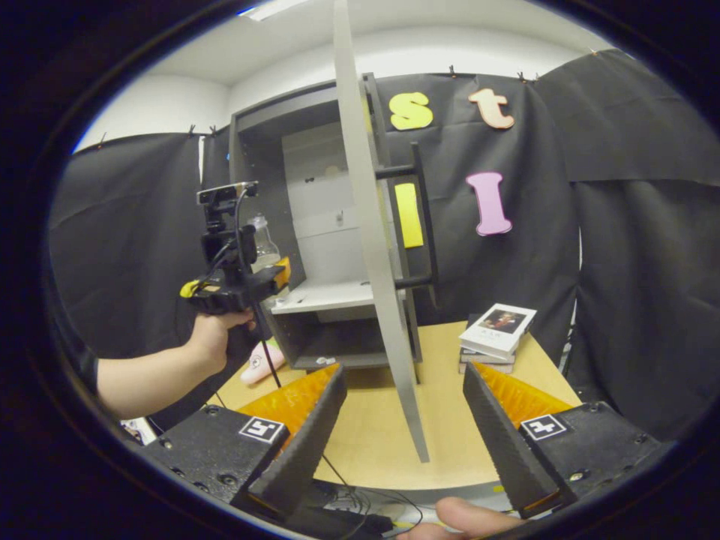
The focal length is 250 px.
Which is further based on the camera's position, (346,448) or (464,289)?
(464,289)

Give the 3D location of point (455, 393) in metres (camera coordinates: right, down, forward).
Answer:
(0.176, 0.262, 0.386)

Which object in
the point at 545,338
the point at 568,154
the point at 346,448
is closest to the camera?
the point at 346,448

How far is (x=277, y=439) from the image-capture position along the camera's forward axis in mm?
60

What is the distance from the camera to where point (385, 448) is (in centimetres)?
29.1

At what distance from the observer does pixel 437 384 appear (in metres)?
0.429

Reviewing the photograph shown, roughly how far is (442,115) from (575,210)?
2.183 feet

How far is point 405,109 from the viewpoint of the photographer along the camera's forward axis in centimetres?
76.8

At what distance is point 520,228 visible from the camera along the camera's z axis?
0.772 meters

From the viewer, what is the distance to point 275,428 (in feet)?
0.215

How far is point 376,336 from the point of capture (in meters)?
0.508

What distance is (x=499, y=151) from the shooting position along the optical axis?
697 millimetres

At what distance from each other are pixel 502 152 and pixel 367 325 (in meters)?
0.814

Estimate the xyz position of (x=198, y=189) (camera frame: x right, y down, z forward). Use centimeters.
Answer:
(-60.3, -34.9, 71.9)

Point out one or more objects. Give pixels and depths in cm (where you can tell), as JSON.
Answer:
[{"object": "wooden table", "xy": [376, 435], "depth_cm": 32.7}, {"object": "open door", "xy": [376, 263]}, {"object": "bottle", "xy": [262, 241]}]

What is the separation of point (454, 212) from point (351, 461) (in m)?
0.881

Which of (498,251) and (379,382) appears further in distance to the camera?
(498,251)

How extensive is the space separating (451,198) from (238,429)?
917 mm
